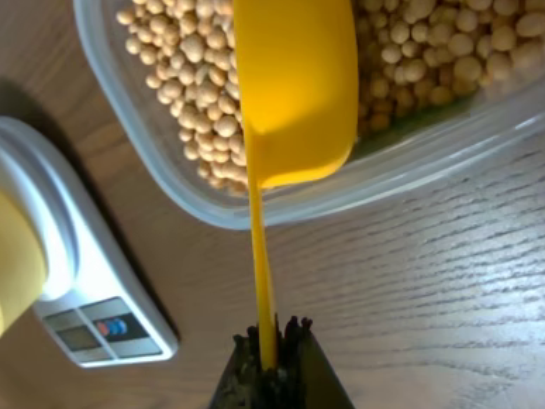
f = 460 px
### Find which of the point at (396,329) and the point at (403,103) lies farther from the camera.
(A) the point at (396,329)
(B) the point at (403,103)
(A) the point at (396,329)

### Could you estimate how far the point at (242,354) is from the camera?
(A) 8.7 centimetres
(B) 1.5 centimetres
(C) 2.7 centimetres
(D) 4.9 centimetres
(A) 8.7 centimetres

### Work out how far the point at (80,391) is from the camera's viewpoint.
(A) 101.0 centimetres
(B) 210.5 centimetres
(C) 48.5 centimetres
(C) 48.5 centimetres

